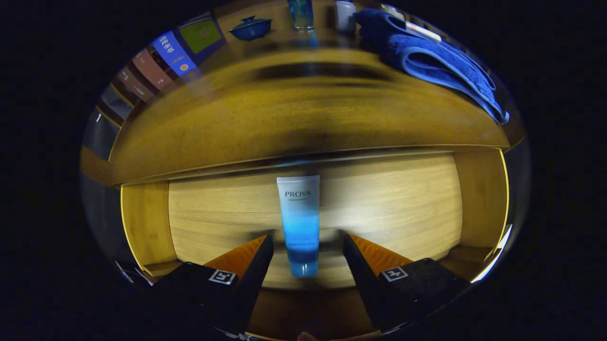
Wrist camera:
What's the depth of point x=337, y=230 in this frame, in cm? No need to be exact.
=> 16 cm.
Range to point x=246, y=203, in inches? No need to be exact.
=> 7 in.
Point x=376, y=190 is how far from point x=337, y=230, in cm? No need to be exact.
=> 7 cm.
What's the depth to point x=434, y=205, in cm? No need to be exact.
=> 15 cm.
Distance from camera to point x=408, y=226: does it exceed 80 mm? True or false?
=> True.
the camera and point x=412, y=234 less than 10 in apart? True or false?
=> True.
